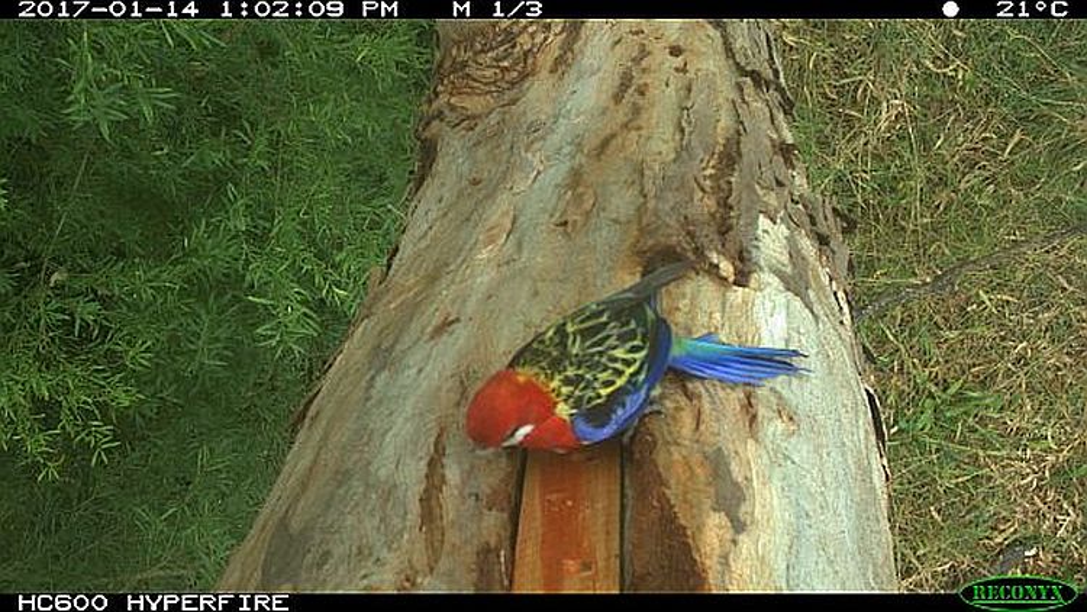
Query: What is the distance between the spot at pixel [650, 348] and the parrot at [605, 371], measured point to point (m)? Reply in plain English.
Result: Approximately 0.05 m.
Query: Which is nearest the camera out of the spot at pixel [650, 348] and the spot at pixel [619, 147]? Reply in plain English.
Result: The spot at pixel [650, 348] is closer.
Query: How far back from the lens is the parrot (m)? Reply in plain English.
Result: Depth: 1.46 m.
